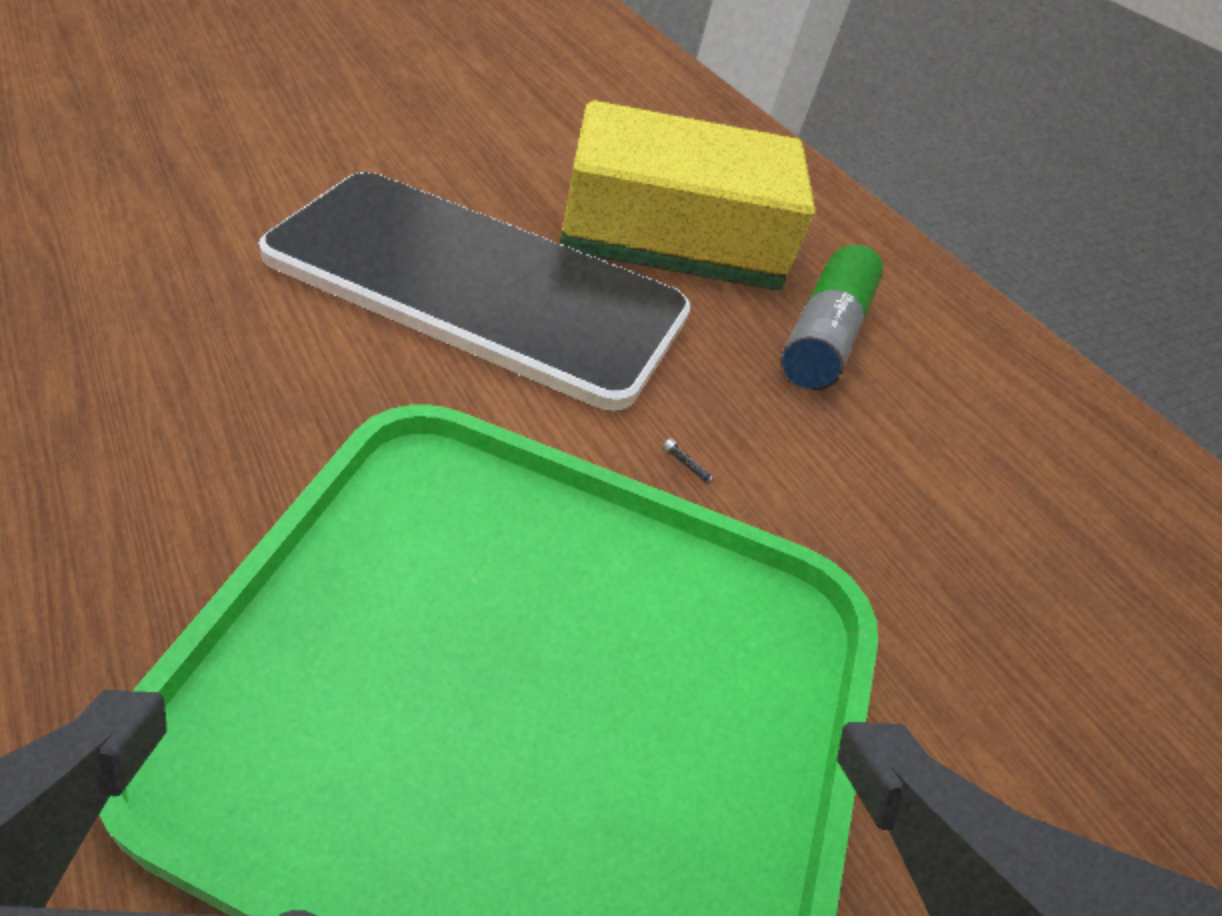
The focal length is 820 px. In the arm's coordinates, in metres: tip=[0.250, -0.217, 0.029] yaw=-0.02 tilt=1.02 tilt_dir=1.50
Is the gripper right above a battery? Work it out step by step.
Battery: at (833, 319)
Where the gripper would land if lowered straight down: (470, 859)
Gap right in the picture ≈ 0.109 m
Gap up in the picture ≈ 0.179 m
Picture right, in the arm's axes = (cos(yaw), sin(yaw)) = (cos(-0.02), sin(-0.02)) = (1.000, -0.020)
Picture up, in the arm's axes = (-sin(yaw), cos(yaw)) = (0.020, 1.000)
Move = gap right × picture right + gap up × picture up = 0.109 × (1.000, -0.020) + 0.179 × (0.020, 1.000) = (0.113, 0.177) m
Target = tip + move = (0.250, -0.217) + (0.113, 0.177) = (0.363, -0.040) m
Length of the move = √(0.113² + 0.177²) = 0.210 m
Lined up (within 0.02 m)? 0.210 ≥ 0.02, so no
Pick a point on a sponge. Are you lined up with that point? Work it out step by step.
Sponge: at (689, 197)
Where the gripper would land if lowered straight down: (470, 859)
Gap right in the picture ≈ 0.062 m
Gap up in the picture ≈ 0.229 m
Picture right, in the arm's axes = (cos(yaw), sin(yaw)) = (cos(-0.02), sin(-0.02)) = (1.000, -0.020)
Picture up, in the arm's axes = (-sin(yaw), cos(yaw)) = (0.020, 1.000)
Move = gap right × picture right + gap up × picture up = 0.062 × (1.000, -0.020) + 0.229 × (0.020, 1.000) = (0.067, 0.228) m
Target = tip + move = (0.250, -0.217) + (0.067, 0.228) = (0.317, 0.011) m
Length of the move = √(0.067² + 0.228²) = 0.238 m
Lined up (within 0.02 m)? 0.238 ≥ 0.02, so no
